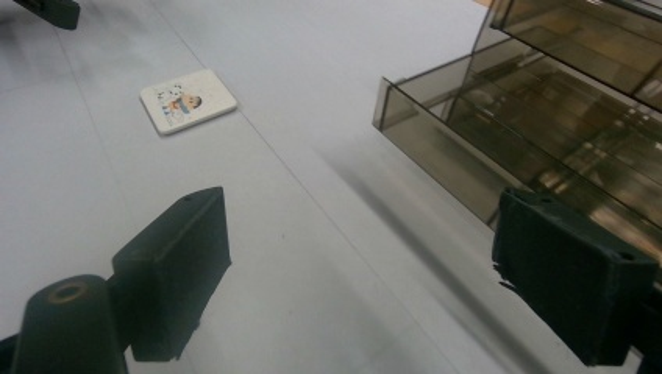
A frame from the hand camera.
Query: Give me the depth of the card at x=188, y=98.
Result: 24.9 centimetres
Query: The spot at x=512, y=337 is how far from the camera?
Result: 15.8 centimetres
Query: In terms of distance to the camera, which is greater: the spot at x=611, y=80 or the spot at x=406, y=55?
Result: the spot at x=406, y=55
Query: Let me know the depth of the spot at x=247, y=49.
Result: 30.3 centimetres
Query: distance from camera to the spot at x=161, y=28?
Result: 32.0 centimetres
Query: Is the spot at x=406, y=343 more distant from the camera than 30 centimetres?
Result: no
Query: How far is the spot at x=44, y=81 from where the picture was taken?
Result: 26.4 centimetres
